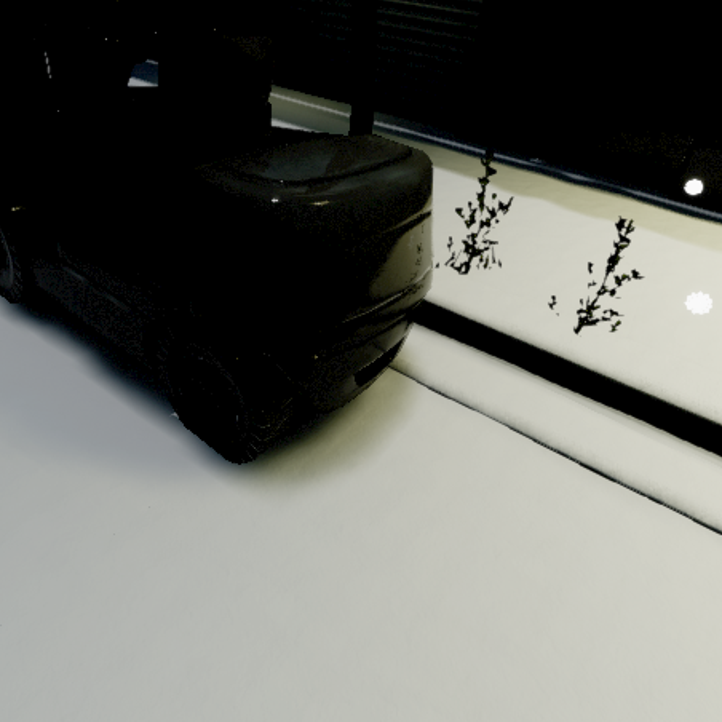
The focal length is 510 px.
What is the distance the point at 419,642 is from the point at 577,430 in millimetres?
1228

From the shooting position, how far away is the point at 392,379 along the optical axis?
8.71ft

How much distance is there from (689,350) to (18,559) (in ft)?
10.2

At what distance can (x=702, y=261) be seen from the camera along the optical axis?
3.84 metres

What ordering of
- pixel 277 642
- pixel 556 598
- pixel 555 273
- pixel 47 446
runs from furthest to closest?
pixel 555 273 → pixel 47 446 → pixel 556 598 → pixel 277 642

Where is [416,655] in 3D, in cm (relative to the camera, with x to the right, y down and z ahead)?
(17, 88, 165)

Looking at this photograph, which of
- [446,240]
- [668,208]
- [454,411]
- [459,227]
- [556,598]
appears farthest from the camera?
[668,208]

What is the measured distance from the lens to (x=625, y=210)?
4632mm

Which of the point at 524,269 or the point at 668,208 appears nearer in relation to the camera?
the point at 524,269

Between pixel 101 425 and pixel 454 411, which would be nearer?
pixel 101 425

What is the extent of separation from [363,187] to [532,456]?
1449 mm

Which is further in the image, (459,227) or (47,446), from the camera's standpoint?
(459,227)

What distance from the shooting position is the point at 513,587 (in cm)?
186

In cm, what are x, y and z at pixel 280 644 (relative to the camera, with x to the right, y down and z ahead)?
(-24, 83, 162)

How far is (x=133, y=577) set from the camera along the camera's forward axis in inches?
67.5

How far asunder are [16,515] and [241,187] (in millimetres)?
1369

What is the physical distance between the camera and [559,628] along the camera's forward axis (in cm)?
178

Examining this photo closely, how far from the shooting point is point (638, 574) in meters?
1.97

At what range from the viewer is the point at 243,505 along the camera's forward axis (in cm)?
197

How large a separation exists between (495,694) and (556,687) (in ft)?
0.63

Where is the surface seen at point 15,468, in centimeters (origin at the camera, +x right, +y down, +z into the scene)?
(-128, 39, 196)

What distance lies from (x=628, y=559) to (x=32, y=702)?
1949 mm

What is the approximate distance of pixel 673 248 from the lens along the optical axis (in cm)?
398
